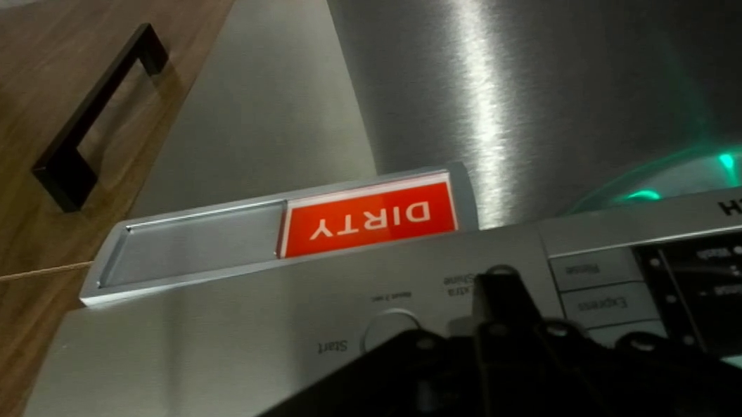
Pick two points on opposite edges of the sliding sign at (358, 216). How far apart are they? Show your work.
Physical span ≈ 7.8 cm
Opposite edges: (283, 229), (451, 201)
Apparent span = sqrt((451 - 283)^2 + (229 - 201)^2) = 170 px
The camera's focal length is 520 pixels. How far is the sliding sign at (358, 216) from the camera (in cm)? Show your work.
Depth = focal length * physical span / apparent span = 520 * 7.8 / 170 = 23.9 cm
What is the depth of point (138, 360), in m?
0.20
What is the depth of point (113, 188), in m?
0.34
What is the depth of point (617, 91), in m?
0.29
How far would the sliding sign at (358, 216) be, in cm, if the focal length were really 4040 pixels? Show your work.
Depth = focal length * physical span / apparent span = 4040 * 7.8 / 170 = 185.4 cm
